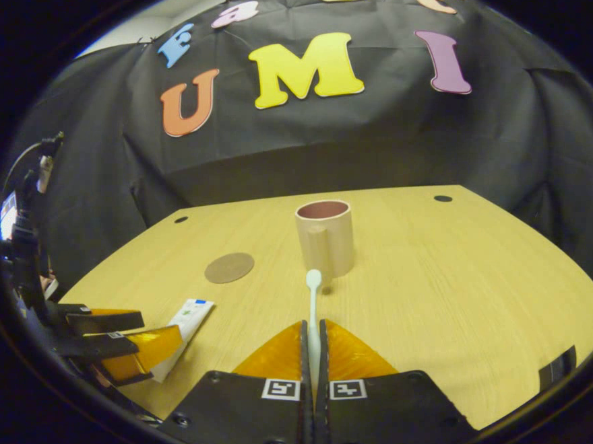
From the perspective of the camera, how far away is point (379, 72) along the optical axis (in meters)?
0.468

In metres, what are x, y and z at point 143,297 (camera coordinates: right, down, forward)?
(-0.292, 0.153, 0.304)

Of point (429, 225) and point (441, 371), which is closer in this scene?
point (441, 371)

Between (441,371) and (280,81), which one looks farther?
(280,81)

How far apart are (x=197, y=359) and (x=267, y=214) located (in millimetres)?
475

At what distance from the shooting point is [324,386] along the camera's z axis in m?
0.068

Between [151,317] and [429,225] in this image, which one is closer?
[151,317]

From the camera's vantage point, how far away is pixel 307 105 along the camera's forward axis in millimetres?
583

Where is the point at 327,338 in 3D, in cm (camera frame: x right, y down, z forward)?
(1.8, 8.2, 11.4)

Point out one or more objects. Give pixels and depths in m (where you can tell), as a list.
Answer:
- toothbrush (313, 303)
- cup (325, 236): 0.268 m

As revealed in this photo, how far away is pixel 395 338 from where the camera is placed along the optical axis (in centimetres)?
17.8

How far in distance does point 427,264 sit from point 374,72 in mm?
632

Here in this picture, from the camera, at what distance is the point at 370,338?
0.616 ft

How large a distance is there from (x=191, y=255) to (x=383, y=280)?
389mm

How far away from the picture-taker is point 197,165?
74.0cm

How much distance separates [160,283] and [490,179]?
1.012m

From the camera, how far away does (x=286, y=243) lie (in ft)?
1.376

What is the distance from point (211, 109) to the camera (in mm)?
654
